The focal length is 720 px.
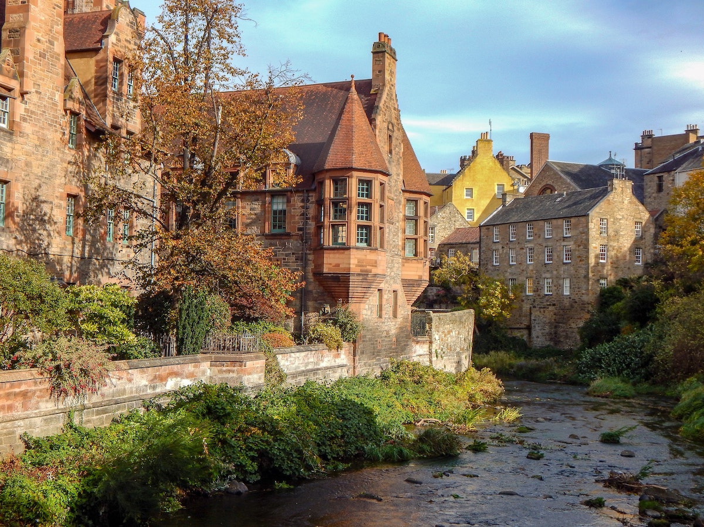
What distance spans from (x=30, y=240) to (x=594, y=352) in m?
33.8

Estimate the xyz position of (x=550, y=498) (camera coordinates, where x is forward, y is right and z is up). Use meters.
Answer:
(18.00, 4.94, -5.85)

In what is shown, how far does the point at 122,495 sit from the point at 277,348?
10.0 meters

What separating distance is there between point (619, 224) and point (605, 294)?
5701mm

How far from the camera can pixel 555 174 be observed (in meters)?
62.6

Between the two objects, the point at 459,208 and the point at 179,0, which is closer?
the point at 179,0

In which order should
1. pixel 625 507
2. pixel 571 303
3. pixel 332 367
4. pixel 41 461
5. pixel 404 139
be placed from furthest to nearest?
pixel 571 303
pixel 404 139
pixel 332 367
pixel 625 507
pixel 41 461

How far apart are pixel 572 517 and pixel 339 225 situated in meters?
14.9

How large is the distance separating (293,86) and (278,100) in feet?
6.11

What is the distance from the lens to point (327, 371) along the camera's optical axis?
2673 centimetres

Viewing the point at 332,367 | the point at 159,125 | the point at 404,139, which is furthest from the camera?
the point at 404,139

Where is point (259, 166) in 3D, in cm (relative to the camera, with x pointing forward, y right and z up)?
(2294, -293, 307)

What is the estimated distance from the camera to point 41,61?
23641mm

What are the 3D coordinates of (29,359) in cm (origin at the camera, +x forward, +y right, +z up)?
(1538, -684, -204)

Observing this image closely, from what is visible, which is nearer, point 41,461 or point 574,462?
point 41,461

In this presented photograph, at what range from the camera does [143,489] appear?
575 inches

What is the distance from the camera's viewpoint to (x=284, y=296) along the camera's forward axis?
83.0 ft

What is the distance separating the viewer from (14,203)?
22.5m

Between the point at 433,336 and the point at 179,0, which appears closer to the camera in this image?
the point at 179,0

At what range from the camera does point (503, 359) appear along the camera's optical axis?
49031 millimetres

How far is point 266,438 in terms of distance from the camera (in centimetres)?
1886

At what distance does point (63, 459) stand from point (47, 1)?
16453 mm

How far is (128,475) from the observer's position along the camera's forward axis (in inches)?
574
